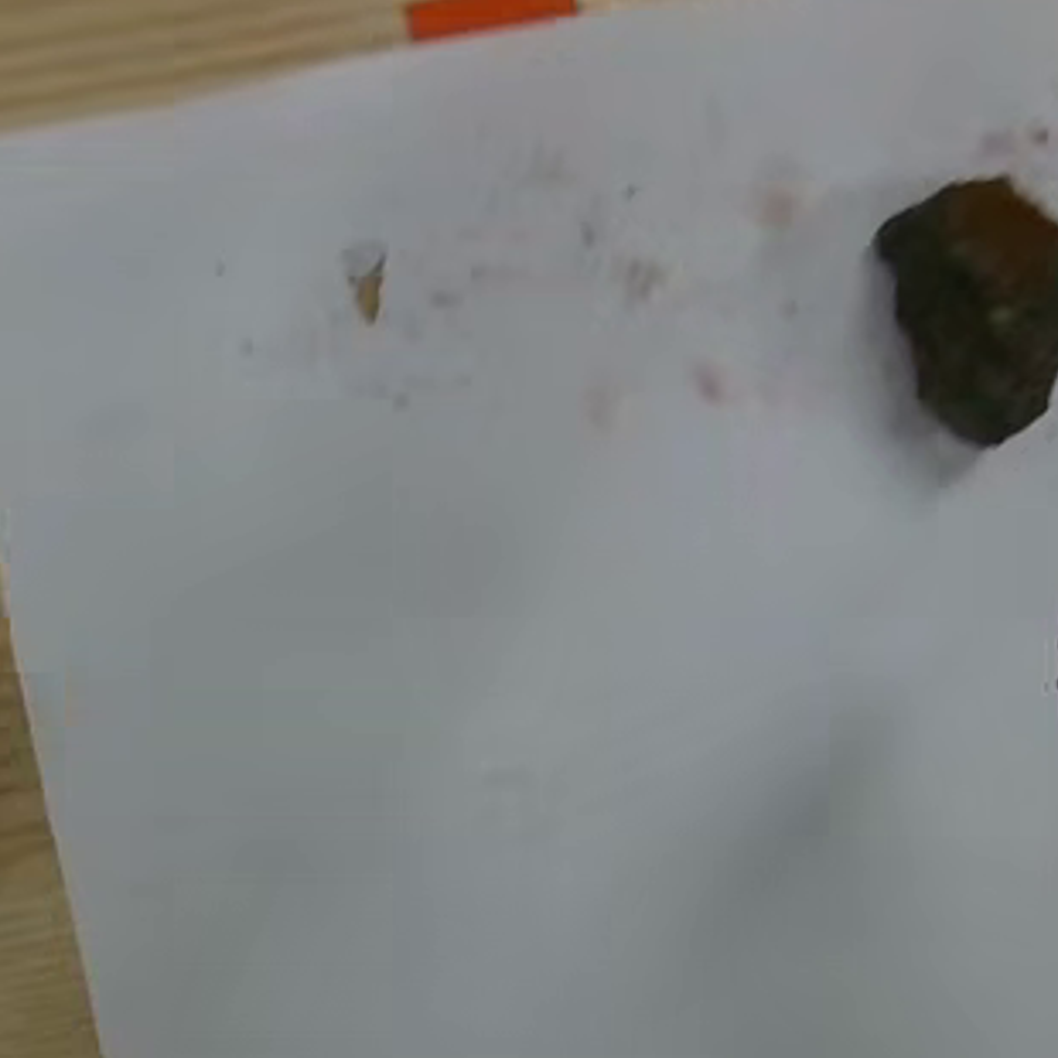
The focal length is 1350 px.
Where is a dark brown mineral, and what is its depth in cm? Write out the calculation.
Location: (994, 288)
Edges: (895, 218), (1055, 377)
Apparent size = √((1055 − 895)² + (377 − 218)²) = 226 px
Actual size ≈ 2.5 cm
Distance from the camera = focal length × actual size / apparent size = 1350 × 2.5 / 226 = 14.9 cm
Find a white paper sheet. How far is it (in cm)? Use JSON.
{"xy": [633, 970], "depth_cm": 17.2}
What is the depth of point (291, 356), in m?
0.162
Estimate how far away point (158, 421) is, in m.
0.163
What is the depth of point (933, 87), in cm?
15.7
